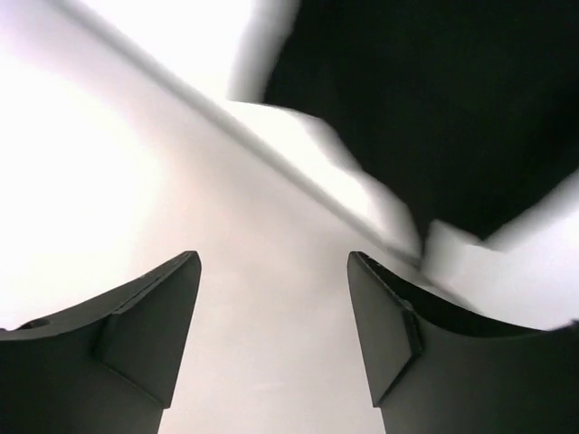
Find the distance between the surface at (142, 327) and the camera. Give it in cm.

Approximately 9.4 centimetres.

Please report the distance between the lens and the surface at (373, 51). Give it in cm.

The camera is 21.7 centimetres from the surface at (373, 51).

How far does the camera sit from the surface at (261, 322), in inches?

11.4 inches from the camera.

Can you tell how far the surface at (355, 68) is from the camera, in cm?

23.0 centimetres, roughly.

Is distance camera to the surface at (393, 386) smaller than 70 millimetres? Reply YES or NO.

NO

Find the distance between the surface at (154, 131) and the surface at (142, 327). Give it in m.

Straight line: 0.311 metres.

